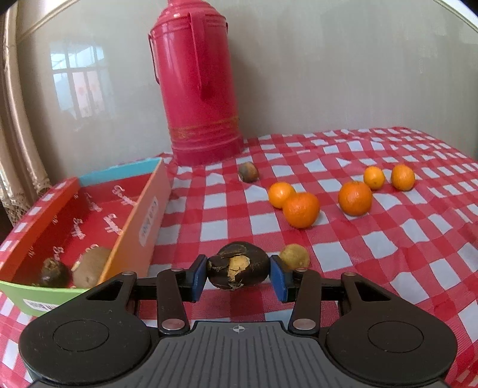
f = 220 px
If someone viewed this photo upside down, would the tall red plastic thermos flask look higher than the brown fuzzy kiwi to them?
no
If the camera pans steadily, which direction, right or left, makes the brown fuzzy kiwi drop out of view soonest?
right
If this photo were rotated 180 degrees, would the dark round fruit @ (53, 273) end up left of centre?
no
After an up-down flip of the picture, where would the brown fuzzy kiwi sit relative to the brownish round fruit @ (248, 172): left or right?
left
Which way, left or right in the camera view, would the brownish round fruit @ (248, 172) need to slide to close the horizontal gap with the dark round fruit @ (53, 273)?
left
